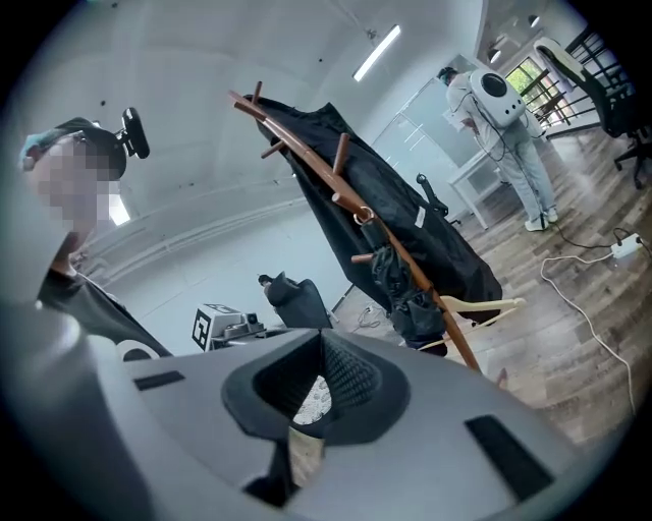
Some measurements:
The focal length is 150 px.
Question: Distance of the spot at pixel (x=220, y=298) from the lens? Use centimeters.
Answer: 247 centimeters

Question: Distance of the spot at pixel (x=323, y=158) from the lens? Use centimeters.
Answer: 35 centimeters

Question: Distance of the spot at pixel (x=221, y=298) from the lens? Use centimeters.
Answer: 248 centimeters

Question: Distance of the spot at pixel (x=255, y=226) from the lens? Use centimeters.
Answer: 345 centimeters

